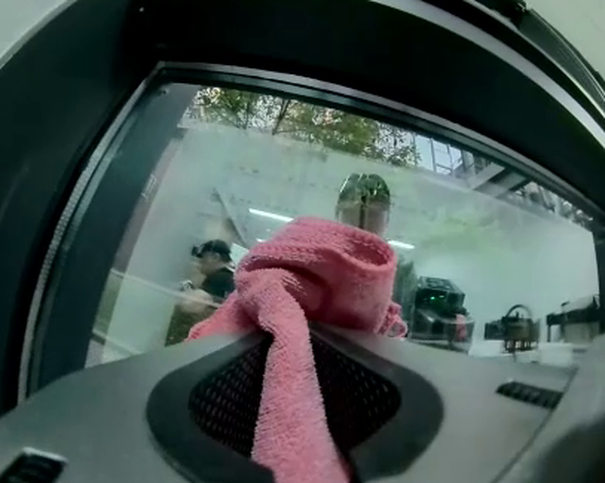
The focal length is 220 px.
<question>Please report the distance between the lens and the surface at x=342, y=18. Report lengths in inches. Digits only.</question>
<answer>4.6</answer>
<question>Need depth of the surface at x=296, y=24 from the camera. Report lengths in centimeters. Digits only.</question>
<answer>12.5</answer>
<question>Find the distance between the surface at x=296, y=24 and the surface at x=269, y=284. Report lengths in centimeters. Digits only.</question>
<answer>18.6</answer>
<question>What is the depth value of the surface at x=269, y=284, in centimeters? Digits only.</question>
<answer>10.7</answer>
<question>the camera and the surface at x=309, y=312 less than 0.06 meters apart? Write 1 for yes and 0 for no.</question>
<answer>0</answer>
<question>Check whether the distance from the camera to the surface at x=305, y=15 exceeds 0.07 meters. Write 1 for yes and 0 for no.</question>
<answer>1</answer>
